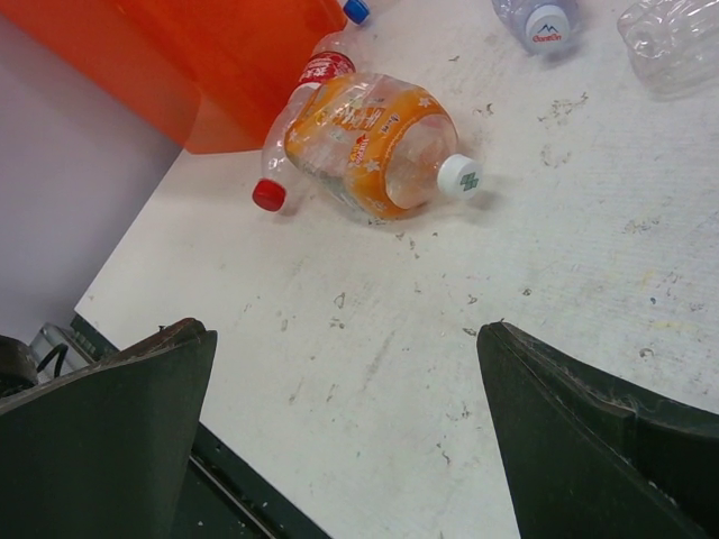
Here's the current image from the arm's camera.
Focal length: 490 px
Would it be a mistake to describe the red cap seen at (269, 193) as being to the right of the white cap seen at (461, 171) in this photo?
Answer:
Yes.
Sorting the white cap seen at (461, 171) and the red cap seen at (269, 193) by pixel x in descending order, which comes first, the red cap seen at (269, 193) or the white cap seen at (461, 171)?
Answer:
The white cap.
